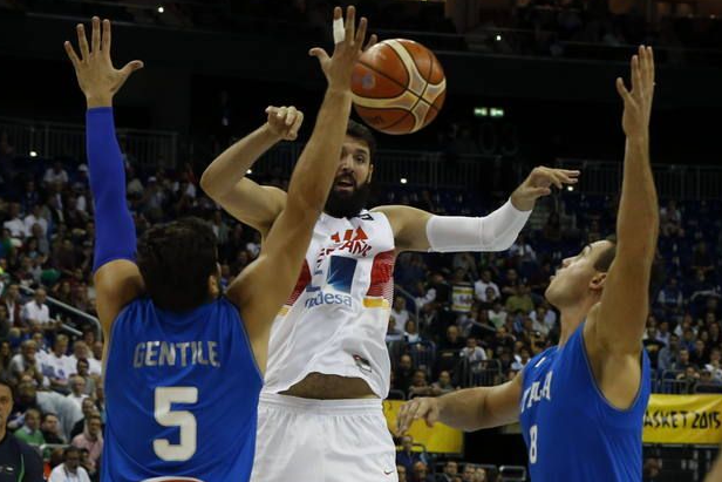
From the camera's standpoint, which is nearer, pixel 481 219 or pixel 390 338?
pixel 481 219

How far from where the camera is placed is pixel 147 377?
411 cm

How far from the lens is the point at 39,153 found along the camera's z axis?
26.5 metres

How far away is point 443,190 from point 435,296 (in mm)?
6812

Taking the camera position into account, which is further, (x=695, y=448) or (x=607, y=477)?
(x=695, y=448)

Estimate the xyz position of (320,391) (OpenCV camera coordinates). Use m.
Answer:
(-0.19, 0.70, 6.06)

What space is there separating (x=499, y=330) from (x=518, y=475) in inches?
115

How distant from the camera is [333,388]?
606 centimetres

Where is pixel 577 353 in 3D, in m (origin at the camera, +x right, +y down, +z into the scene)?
(0.79, 0.41, 4.75)

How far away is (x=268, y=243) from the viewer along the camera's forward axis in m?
4.27

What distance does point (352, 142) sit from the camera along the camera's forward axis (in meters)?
6.41

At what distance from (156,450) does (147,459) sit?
0.04 m

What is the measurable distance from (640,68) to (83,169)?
2124 cm

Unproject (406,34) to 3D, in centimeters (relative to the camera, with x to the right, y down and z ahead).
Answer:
(106, -484, 3064)

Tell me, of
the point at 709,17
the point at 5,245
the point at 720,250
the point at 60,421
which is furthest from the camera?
the point at 709,17

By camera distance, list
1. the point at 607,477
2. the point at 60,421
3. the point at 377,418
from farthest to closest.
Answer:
the point at 60,421, the point at 377,418, the point at 607,477

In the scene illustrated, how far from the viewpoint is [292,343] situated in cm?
611

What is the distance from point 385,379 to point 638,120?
8.44 ft

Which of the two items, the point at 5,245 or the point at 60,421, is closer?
the point at 60,421

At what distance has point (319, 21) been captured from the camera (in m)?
31.6

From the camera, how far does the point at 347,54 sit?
4.48 m

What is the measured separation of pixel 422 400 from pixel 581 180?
26003 millimetres

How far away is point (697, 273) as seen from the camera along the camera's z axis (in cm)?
2721
